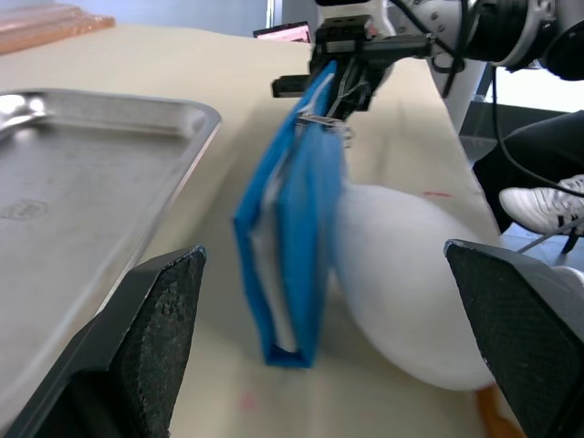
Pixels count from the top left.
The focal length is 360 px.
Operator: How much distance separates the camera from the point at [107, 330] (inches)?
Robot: It's roughly 2 inches from the lens.
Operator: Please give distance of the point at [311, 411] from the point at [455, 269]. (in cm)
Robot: It's about 8 centimetres.
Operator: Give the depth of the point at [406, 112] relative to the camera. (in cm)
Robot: About 39 centimetres from the camera.
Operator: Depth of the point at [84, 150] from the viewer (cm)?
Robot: Around 28 centimetres.
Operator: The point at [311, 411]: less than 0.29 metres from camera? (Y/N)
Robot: Y
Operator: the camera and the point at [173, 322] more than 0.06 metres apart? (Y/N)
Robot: Y
